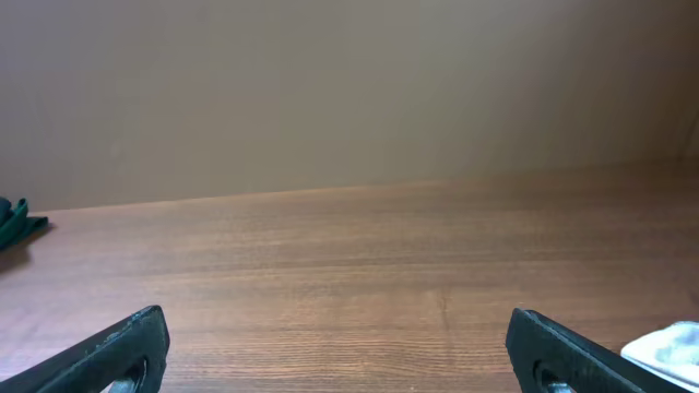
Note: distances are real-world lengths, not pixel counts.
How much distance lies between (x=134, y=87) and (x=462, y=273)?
57.6cm

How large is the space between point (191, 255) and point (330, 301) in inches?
8.91

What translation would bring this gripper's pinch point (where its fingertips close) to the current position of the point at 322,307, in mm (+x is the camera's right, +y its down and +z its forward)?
(-24, 80, 270)

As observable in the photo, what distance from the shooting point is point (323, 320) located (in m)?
0.349

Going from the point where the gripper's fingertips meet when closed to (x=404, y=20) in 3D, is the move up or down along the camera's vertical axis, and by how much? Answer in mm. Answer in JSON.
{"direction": "up", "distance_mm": 289}

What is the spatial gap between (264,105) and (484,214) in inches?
14.97

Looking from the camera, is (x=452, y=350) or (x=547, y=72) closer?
(x=452, y=350)

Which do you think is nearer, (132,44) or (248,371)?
(248,371)

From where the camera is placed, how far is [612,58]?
520 millimetres

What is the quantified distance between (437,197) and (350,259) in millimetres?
200

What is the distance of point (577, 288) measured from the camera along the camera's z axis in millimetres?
348

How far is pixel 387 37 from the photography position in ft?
1.719

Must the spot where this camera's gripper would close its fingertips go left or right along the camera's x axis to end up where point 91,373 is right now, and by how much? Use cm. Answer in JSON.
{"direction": "left", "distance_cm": 4.7}

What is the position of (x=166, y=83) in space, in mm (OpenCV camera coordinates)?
(-293, -183, 573)

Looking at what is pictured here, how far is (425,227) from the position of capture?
1.577ft

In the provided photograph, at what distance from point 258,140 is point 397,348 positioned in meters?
0.426

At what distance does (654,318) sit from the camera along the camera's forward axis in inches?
12.10

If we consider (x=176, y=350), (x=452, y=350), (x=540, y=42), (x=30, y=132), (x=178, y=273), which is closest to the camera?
(x=452, y=350)

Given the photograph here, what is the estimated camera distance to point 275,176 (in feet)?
2.096

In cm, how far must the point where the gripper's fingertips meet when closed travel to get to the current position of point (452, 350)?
24.5

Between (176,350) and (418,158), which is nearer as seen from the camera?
(176,350)

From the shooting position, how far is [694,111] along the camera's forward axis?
55.0cm

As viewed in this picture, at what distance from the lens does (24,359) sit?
0.346 m

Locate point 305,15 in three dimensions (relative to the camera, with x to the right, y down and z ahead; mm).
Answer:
(-60, -263, 517)

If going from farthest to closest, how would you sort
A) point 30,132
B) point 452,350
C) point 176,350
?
point 30,132 → point 176,350 → point 452,350

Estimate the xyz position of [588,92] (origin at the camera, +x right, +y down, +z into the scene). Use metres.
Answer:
(0.376, -0.160, 0.545)

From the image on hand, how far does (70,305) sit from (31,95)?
0.406 metres
